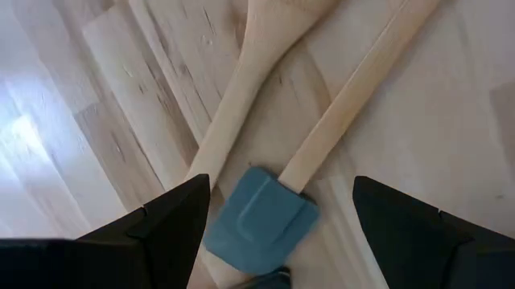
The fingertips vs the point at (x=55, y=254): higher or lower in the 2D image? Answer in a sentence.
The fingertips are higher in the 2D image.
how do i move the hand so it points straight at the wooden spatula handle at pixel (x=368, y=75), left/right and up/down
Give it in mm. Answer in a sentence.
56 millimeters to the right and 42 millimeters up should do it.
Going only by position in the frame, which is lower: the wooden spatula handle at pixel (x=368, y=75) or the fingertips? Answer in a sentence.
The fingertips are lower in the frame.
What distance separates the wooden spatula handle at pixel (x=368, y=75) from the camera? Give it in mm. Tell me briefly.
Looks like 157 millimeters.
